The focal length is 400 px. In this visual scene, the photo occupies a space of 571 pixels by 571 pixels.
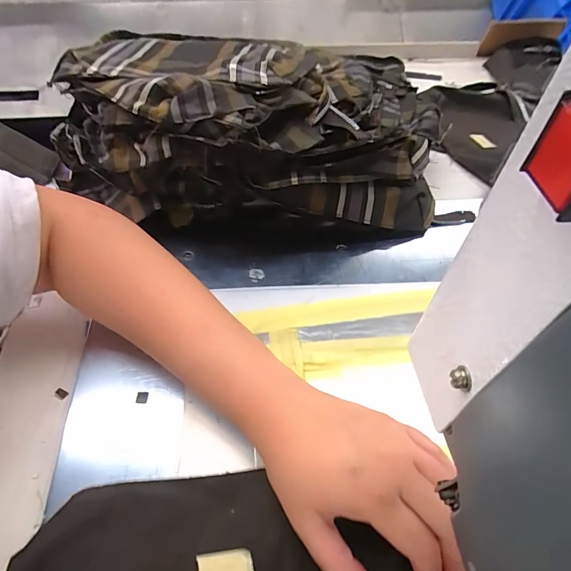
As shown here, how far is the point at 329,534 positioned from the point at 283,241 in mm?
268

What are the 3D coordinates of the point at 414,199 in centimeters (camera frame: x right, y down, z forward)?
(12.4, -8.3, 39.4)

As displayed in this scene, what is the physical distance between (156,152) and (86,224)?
93mm

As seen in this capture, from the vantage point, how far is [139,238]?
0.977ft

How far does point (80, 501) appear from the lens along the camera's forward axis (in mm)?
222

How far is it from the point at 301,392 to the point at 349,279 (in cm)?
14.3

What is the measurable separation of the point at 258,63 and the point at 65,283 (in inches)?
9.98

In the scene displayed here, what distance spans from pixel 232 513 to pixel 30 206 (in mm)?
238

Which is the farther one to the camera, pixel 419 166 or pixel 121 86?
pixel 419 166

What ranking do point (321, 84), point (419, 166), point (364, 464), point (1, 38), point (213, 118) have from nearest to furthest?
point (364, 464) < point (213, 118) < point (321, 84) < point (419, 166) < point (1, 38)

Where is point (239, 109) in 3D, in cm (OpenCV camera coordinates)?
(-3.7, -14.0, 32.4)

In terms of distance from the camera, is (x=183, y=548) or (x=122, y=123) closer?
(x=183, y=548)

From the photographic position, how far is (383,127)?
36.8 cm

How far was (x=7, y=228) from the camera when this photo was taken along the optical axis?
25.1 centimetres

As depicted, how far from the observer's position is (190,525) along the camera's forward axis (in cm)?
22.7

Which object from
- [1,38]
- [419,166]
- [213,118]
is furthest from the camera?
[1,38]

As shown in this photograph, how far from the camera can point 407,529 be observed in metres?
0.20

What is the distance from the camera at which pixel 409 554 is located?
0.20 metres

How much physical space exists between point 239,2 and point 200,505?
108.3 centimetres

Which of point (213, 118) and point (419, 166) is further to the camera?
point (419, 166)

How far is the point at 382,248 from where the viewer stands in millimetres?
393

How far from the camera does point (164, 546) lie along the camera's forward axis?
21.8cm

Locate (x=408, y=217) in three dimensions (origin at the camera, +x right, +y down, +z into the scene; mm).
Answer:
(119, -65, 391)
